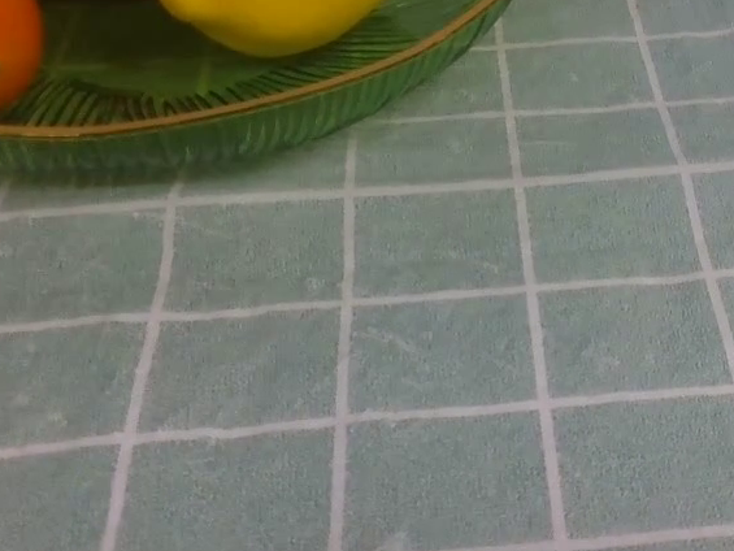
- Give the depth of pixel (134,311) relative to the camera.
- Close to 0.320m.
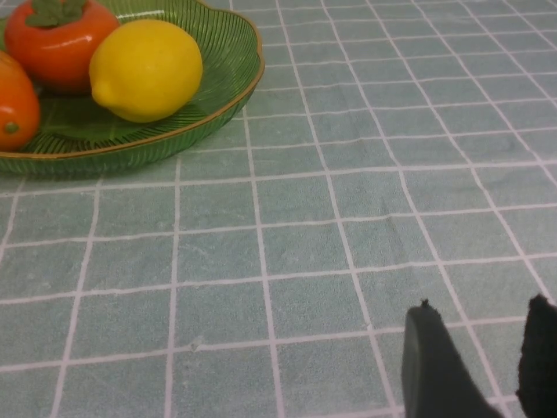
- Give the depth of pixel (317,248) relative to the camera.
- Close to 0.297m.
